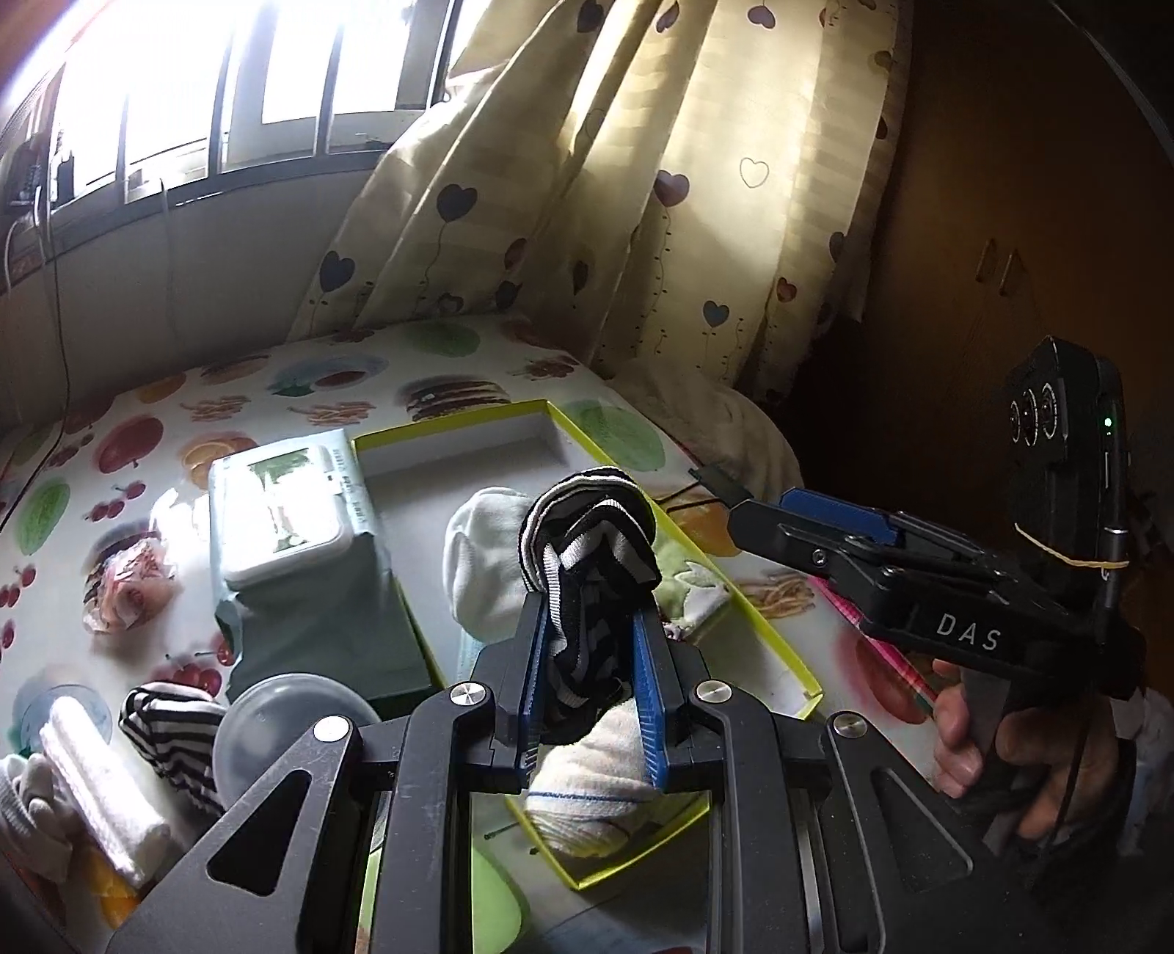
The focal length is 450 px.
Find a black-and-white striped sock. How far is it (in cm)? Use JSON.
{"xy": [585, 541], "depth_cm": 11.2}
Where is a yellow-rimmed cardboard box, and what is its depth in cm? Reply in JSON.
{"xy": [422, 468], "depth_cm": 30.5}
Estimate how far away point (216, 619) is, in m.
0.15
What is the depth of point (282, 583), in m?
0.15
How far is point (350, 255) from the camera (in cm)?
41.7
